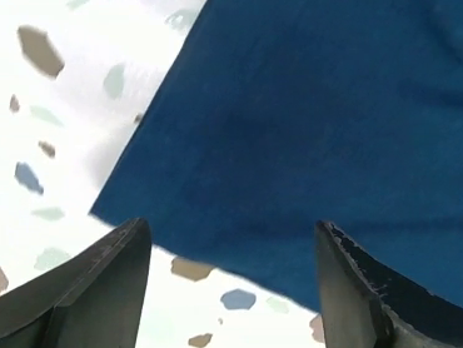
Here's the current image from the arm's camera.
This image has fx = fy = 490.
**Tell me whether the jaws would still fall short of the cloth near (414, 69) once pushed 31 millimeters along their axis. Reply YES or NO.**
YES

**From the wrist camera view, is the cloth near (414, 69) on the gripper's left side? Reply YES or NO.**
NO

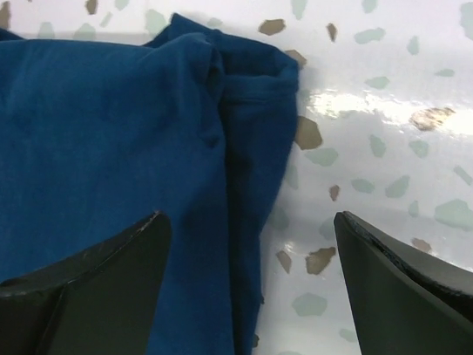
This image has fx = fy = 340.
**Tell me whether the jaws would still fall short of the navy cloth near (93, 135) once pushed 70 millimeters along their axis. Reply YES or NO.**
NO

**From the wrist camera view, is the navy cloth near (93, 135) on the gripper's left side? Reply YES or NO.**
YES

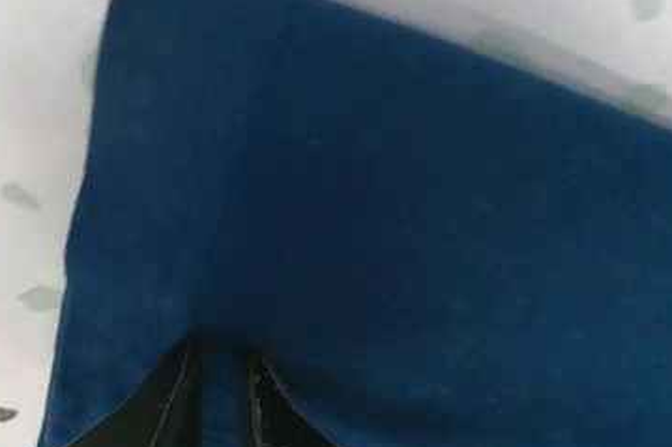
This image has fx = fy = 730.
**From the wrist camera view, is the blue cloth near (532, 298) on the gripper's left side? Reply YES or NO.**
NO

